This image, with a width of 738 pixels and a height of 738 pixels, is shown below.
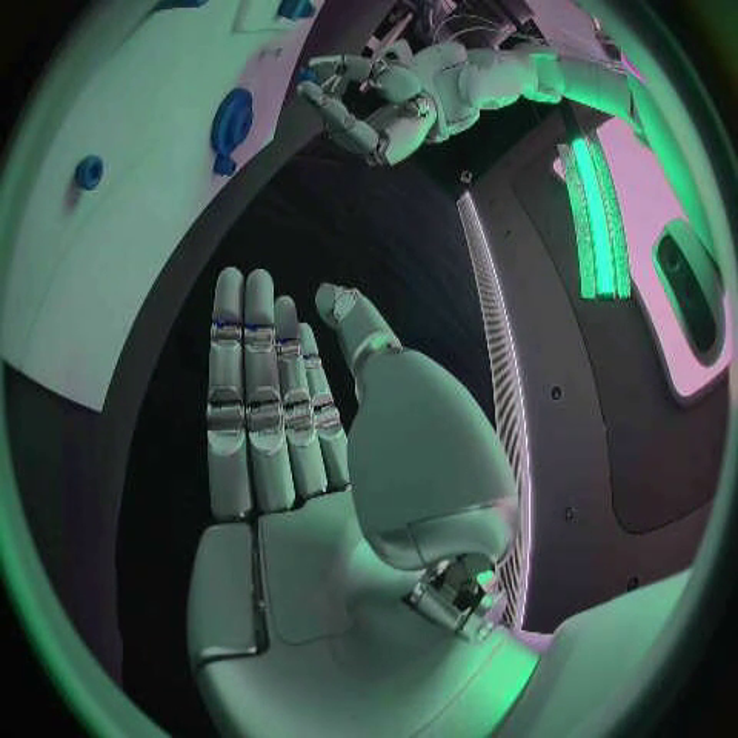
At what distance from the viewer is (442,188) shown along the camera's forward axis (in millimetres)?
2167

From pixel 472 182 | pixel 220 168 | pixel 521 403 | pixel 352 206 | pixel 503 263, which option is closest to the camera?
pixel 220 168

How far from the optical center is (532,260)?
1.33 metres

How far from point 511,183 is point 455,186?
90.5cm

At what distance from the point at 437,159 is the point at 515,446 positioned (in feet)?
9.10

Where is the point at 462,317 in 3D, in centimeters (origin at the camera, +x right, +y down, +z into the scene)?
(75.1, -31.8, 146.5)

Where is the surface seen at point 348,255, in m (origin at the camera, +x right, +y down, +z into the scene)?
(-0.078, -0.446, 0.958)

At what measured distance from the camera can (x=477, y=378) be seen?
1.37 m

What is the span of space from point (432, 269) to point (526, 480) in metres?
1.40

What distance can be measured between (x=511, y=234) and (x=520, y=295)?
58.1cm

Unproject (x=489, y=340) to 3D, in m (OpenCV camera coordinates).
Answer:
(1.090, -0.199, 1.597)

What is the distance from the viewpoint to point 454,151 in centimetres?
192.8

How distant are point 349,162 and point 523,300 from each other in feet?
5.35

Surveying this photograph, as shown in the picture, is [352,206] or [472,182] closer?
[352,206]

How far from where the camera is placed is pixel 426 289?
1275mm

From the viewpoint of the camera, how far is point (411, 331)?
1081 millimetres

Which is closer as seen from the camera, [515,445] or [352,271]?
[352,271]

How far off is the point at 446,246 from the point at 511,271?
2.123 ft

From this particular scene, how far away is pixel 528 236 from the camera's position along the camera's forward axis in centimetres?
137.3

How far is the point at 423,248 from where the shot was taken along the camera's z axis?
54.94 inches

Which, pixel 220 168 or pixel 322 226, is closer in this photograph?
pixel 220 168

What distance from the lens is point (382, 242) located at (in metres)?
1.13

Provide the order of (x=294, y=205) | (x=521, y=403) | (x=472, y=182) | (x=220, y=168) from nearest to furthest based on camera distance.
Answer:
1. (x=220, y=168)
2. (x=294, y=205)
3. (x=521, y=403)
4. (x=472, y=182)
